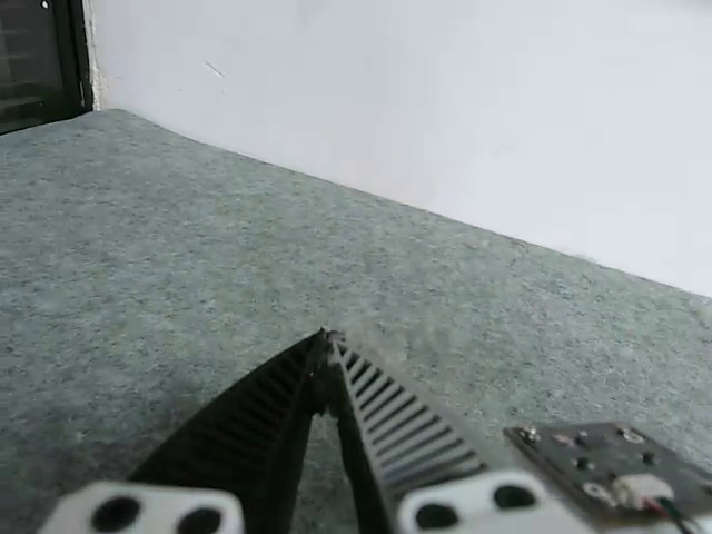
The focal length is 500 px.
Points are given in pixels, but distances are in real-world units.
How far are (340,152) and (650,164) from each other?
25.5 cm

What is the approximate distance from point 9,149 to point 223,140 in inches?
7.25

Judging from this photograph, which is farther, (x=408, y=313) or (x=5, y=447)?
(x=408, y=313)

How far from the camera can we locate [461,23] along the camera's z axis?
384mm

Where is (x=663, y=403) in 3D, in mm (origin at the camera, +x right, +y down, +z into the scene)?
(182, 80, 298)

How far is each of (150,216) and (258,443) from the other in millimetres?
329

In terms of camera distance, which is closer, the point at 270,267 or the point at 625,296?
the point at 270,267

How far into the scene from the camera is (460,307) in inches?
13.61

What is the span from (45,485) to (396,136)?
1.163ft

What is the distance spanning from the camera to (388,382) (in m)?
0.105

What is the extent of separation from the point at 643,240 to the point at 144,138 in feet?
1.530

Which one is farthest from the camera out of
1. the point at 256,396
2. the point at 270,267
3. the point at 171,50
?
the point at 171,50

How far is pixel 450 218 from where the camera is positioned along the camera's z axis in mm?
456

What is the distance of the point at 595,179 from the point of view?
0.402 meters

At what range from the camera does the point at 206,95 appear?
49.2 centimetres

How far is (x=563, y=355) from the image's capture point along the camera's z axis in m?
0.320

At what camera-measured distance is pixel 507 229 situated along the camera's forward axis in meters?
0.446

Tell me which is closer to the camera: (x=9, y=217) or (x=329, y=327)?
(x=329, y=327)

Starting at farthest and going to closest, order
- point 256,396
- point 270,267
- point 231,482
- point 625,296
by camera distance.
point 625,296
point 270,267
point 256,396
point 231,482

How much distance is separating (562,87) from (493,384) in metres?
0.236

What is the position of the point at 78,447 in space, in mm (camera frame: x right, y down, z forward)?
(-119, 78, 216)

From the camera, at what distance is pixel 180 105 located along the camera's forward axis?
1.666 feet

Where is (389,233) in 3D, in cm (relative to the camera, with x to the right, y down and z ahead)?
(2.9, -2.9, 41.8)
